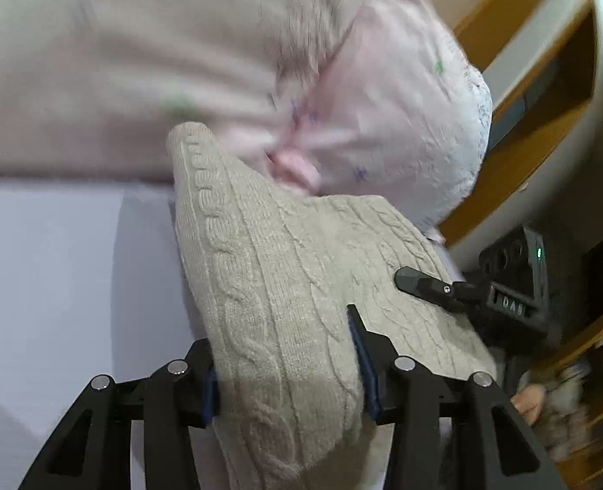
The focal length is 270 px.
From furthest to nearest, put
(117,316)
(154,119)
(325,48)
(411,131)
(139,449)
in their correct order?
(411,131) → (325,48) → (154,119) → (117,316) → (139,449)

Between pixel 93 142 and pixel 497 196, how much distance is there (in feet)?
6.693

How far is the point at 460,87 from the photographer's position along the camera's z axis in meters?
0.316

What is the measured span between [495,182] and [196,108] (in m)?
1.964

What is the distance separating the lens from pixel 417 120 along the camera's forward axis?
0.306 metres

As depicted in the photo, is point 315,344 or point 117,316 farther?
point 117,316

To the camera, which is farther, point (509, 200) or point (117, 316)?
point (509, 200)

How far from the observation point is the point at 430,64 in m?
0.273

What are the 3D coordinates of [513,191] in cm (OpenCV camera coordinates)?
(144.8, -36.5, 140.3)

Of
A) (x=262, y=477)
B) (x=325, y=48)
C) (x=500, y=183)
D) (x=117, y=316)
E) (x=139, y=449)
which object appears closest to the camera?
(x=262, y=477)

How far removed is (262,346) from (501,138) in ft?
6.802

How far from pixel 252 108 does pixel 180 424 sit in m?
0.248

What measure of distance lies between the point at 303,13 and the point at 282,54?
48 millimetres

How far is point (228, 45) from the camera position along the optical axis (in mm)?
169

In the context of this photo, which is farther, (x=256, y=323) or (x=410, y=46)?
(x=410, y=46)

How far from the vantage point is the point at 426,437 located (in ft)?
0.159

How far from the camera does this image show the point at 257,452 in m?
0.069

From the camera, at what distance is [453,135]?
347 mm

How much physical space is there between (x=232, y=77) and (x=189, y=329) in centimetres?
20.3

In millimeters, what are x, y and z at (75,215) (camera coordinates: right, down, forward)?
(-170, -23, 151)

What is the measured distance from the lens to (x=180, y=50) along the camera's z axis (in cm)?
15.0

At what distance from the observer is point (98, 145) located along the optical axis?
0.159 m

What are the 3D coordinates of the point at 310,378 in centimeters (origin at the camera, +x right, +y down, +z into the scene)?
(0.3, 4.2, 7.9)
